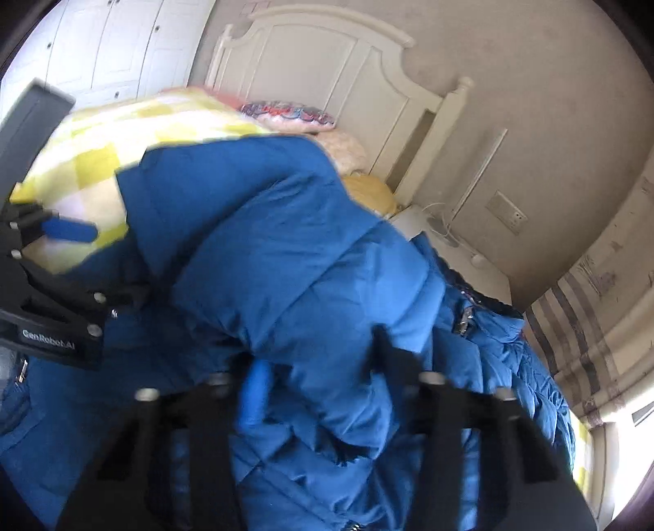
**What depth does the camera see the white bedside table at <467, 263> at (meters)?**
0.734 m

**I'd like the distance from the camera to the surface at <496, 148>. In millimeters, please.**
660 mm

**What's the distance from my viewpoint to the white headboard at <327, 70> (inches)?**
33.9 in

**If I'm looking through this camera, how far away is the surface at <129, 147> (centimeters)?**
19.7 cm

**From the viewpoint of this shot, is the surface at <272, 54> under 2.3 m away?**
yes

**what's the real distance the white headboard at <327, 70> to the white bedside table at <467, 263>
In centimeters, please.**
96.8 cm

